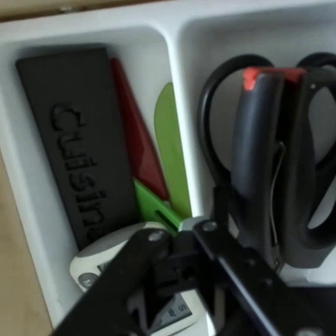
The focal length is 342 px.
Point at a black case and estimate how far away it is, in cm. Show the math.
Pixel: (77, 140)
Opposite edges: (59, 52), (120, 228)
Size in pixels = √((120 − 59)² + (228 − 52)²) = 186 px
Real size ≈ 10.4 cm
Distance from the camera = focal length × real size / size in pixels = 342 × 10.4 / 186 = 19.1 cm
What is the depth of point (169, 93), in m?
0.19
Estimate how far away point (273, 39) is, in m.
0.17
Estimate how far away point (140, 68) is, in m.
0.18
